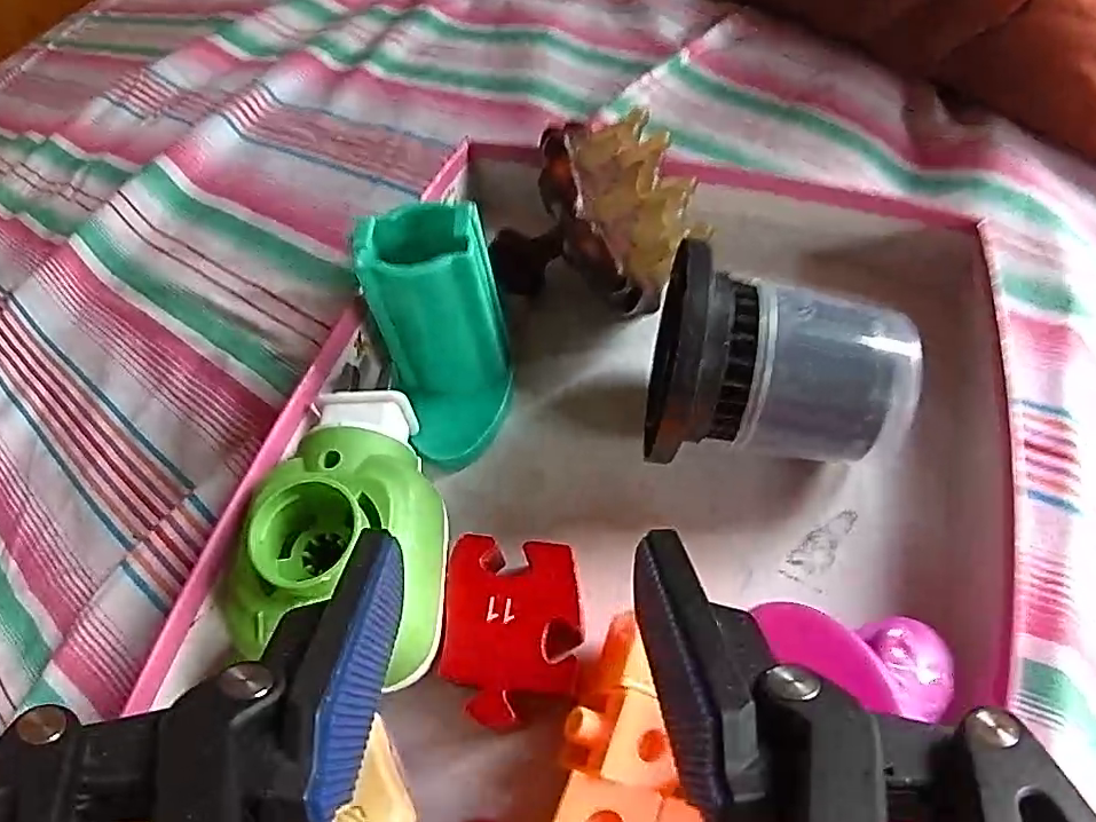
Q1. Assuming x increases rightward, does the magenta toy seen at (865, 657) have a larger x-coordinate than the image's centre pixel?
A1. yes

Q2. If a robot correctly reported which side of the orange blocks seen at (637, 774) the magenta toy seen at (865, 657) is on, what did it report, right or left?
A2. right

